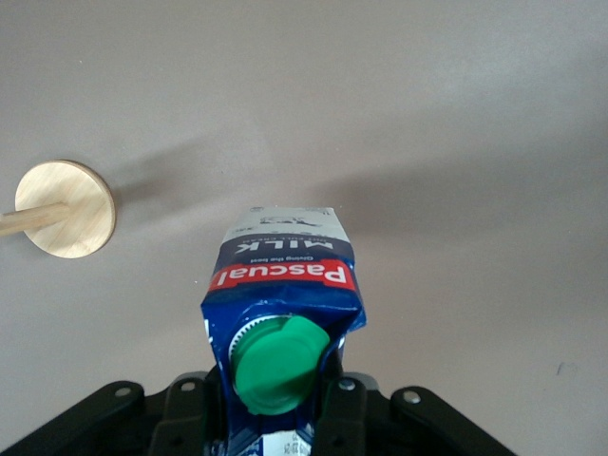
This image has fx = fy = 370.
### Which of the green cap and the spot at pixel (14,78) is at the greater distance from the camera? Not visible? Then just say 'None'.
The spot at pixel (14,78).

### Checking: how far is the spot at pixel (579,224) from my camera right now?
45.0 centimetres.

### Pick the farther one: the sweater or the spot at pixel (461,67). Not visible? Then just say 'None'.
None

